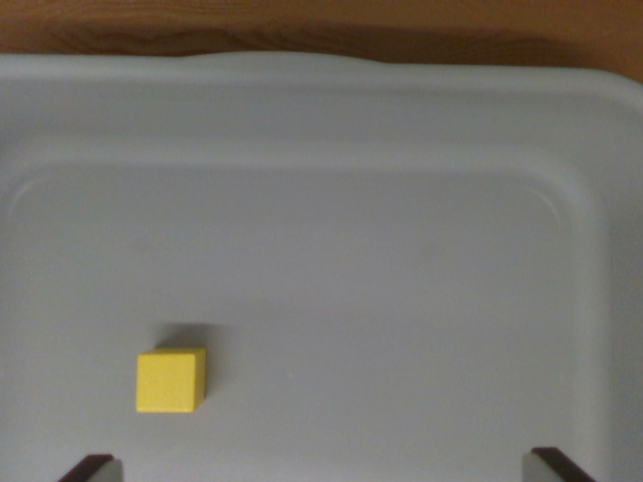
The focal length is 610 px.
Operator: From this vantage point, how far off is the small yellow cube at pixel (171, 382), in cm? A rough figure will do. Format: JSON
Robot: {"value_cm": 46}
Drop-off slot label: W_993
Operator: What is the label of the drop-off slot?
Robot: The drop-off slot label is W_993.
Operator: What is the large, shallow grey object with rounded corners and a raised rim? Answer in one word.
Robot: Tray
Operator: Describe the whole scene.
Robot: A grey tray with a raised rim sits on a brown wood-grained surface and fills most of the view. A single yellow cube rests in the lower left part of the tray. The dark tips of a gripper show at the bottom left and bottom right edges.
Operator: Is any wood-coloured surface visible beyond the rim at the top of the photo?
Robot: Yes, a strip of brown wood-grained surface shows along the top.
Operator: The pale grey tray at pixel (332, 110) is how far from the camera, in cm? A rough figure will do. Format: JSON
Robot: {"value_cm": 51}
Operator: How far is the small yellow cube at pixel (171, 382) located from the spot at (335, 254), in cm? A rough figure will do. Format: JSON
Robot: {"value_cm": 17}
